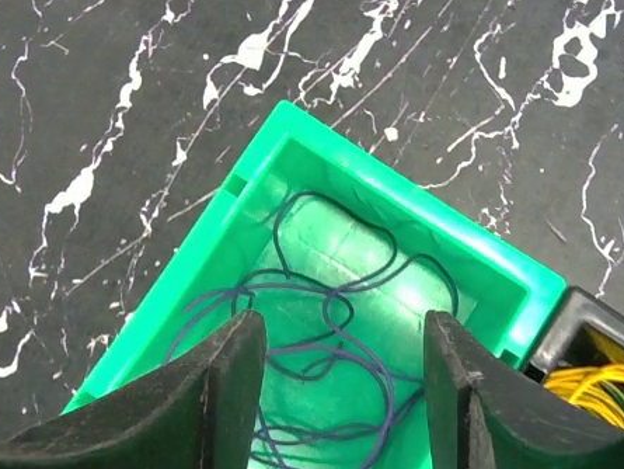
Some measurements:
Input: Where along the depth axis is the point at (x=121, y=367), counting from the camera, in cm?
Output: around 21.0 cm
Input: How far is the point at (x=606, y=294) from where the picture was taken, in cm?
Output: around 27.6 cm
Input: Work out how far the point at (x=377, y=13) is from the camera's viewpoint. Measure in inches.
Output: around 12.0 in
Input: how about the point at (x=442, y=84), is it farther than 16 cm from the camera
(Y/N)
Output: Y
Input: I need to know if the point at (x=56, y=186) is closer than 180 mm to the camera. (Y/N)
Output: N
